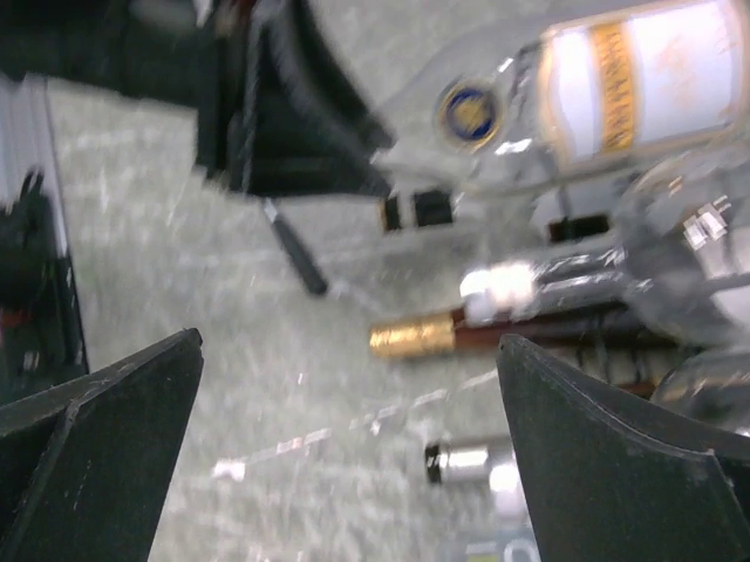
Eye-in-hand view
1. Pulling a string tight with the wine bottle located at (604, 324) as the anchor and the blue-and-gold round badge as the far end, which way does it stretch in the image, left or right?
Left.
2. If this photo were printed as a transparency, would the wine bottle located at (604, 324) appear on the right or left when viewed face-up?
Right.
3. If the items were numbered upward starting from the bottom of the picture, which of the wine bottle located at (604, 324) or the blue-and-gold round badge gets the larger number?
The blue-and-gold round badge.
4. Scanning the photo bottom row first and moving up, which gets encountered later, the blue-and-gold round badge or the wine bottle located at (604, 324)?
The blue-and-gold round badge.
